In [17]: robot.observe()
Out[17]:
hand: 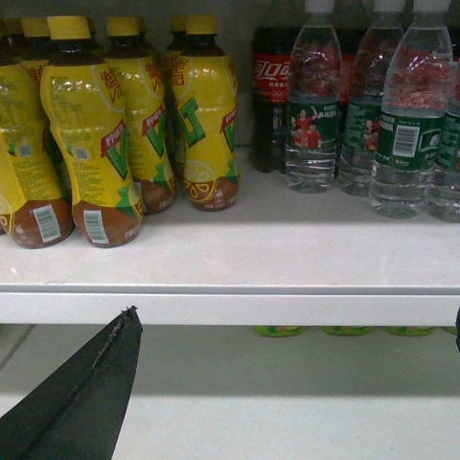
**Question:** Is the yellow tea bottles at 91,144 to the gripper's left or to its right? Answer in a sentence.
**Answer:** The yellow tea bottles at 91,144 are positioned to the gripper's left.

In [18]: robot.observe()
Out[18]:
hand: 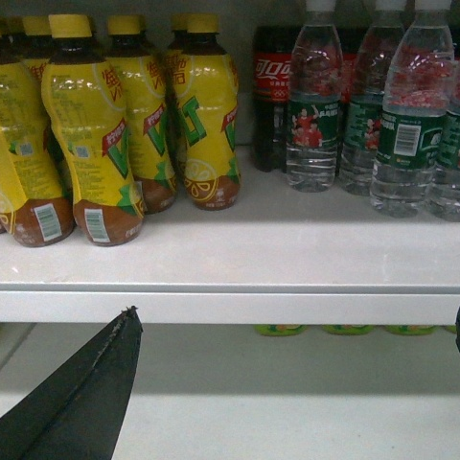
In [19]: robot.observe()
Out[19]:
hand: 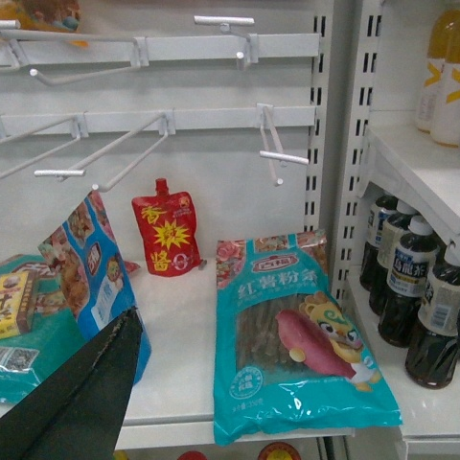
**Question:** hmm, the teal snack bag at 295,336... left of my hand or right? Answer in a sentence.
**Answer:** From the hand's current position, the teal snack bag at 295,336 is to the right.

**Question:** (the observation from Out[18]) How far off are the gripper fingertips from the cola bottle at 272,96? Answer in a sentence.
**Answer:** The Euclidean distance from the gripper fingertips to the cola bottle at 272,96 is 44.2cm.

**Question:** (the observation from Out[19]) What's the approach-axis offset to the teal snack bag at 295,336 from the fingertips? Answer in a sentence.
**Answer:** Ignoring sideways offset, the teal snack bag at 295,336 is ahead of the fingertips along the gripper's pointing direction by 27.4cm.

